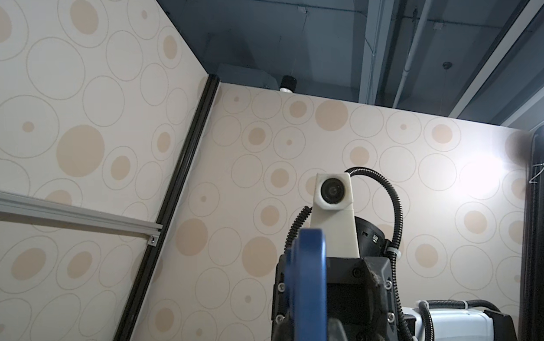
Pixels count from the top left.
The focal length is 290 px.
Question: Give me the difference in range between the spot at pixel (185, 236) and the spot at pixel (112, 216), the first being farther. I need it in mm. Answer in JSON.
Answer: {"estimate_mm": 179}

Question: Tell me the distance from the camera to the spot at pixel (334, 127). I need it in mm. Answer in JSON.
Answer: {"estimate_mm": 882}

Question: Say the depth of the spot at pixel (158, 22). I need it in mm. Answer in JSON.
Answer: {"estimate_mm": 774}

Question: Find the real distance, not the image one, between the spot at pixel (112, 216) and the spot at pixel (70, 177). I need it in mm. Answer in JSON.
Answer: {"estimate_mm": 128}

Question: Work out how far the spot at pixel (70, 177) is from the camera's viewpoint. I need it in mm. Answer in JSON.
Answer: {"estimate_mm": 651}

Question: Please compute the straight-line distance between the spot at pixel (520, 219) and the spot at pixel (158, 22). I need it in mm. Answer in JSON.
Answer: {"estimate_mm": 1046}

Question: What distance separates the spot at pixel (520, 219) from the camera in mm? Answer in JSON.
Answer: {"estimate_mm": 692}

